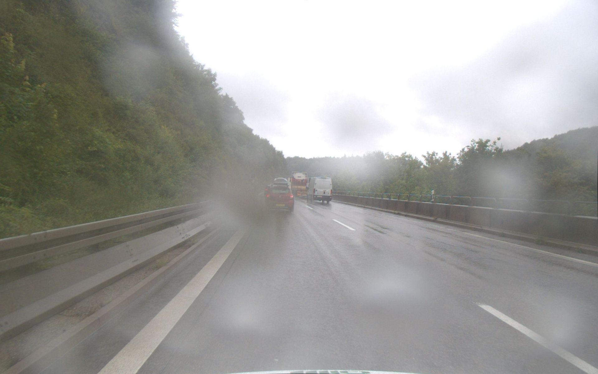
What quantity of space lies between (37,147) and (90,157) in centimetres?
486

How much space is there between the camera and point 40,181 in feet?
36.5

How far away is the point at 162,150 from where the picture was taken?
25323 mm

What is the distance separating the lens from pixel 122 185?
17902mm

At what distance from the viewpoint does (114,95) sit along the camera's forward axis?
2398 centimetres

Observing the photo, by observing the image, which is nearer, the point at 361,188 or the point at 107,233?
the point at 107,233

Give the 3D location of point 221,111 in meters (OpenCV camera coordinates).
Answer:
(-12.05, -10.07, 73.27)

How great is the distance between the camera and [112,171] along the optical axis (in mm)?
18211

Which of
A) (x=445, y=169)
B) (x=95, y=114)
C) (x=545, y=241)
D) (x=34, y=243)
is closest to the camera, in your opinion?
(x=34, y=243)

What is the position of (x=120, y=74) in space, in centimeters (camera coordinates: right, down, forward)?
(-985, -560, 2694)

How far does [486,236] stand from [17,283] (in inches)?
589

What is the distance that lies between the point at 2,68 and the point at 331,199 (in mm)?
39935

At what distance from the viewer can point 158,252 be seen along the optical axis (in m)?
9.97

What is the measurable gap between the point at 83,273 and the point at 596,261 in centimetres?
1064

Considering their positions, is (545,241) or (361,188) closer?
(545,241)

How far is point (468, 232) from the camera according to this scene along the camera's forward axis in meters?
18.5

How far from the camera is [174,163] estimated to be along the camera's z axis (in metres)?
23.4

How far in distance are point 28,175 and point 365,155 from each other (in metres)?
56.1

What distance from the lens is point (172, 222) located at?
1258cm

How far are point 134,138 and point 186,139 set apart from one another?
11153 mm

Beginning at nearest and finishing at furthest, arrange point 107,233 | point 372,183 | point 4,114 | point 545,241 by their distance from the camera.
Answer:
point 107,233
point 4,114
point 545,241
point 372,183

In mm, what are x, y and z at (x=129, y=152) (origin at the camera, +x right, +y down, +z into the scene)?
(-6621, -1143, 19122)

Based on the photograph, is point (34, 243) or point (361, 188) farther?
point (361, 188)
